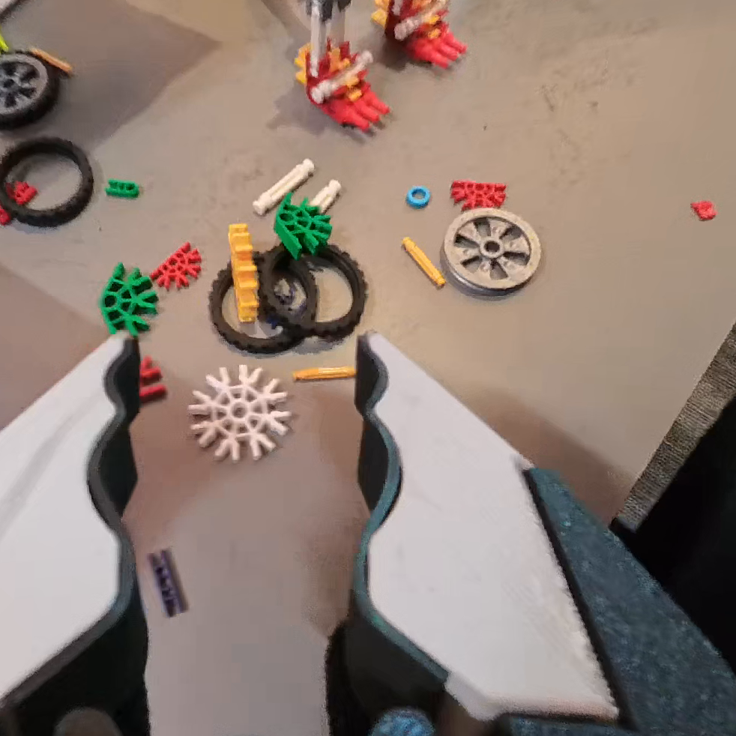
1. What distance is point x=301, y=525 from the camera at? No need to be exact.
about 21 centimetres
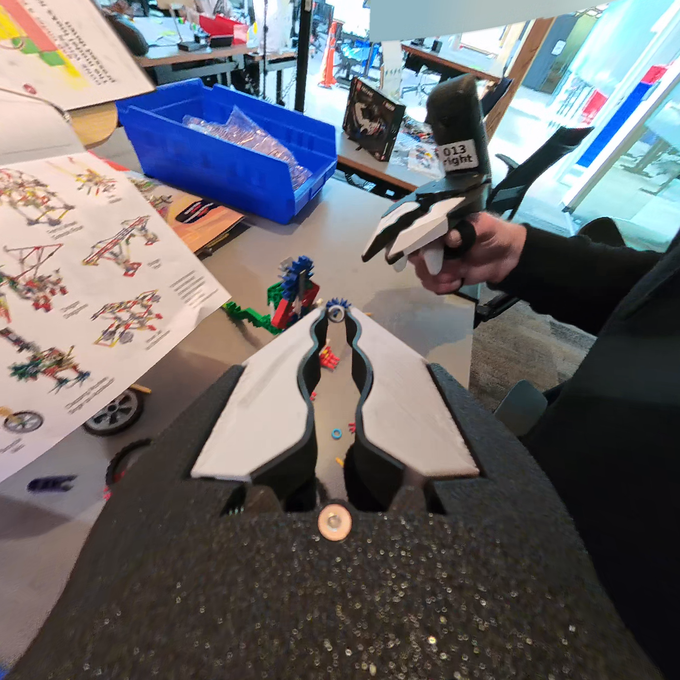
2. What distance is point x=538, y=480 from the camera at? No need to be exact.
about 6 centimetres
